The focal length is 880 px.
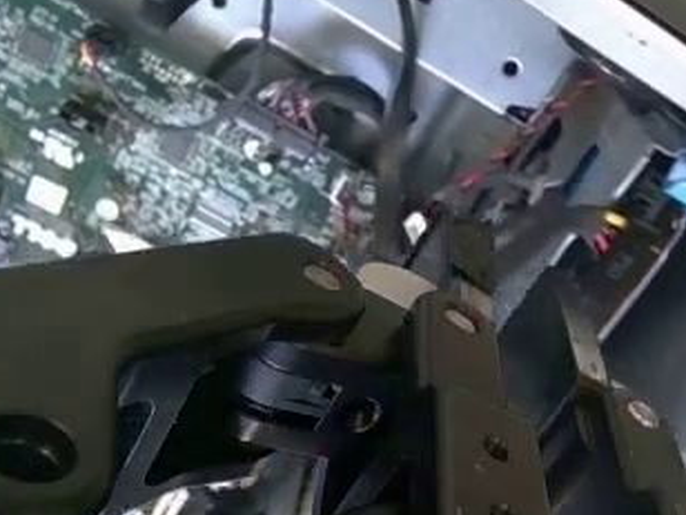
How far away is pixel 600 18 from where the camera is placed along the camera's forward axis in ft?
0.570

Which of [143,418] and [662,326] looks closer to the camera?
[143,418]

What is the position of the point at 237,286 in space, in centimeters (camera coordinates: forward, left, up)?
(10.5, 1.2, -0.4)

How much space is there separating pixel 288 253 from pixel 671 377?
19.5cm

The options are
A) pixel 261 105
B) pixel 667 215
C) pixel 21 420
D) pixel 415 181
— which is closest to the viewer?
pixel 21 420

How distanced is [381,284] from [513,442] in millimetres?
39

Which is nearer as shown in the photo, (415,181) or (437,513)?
(437,513)

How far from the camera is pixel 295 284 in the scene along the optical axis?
0.111 metres

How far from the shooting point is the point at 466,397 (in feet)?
0.317

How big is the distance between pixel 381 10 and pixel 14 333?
18.6 cm

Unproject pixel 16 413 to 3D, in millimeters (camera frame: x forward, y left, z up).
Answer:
(73, 25, -12)

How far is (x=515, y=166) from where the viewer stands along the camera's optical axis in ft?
0.904

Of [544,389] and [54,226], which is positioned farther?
[54,226]

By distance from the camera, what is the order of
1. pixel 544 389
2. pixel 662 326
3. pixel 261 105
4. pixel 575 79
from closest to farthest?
pixel 544 389 < pixel 575 79 < pixel 662 326 < pixel 261 105

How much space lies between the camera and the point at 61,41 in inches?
13.48

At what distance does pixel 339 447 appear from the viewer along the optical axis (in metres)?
0.109

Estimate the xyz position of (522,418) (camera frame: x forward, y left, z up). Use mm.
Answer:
(97, -20, -18)

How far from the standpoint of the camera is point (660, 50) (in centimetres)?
17.5

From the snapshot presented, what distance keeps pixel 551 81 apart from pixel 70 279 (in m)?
0.187

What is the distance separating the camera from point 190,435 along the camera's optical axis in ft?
0.341

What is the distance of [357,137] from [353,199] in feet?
0.080

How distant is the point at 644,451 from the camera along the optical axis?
109 millimetres
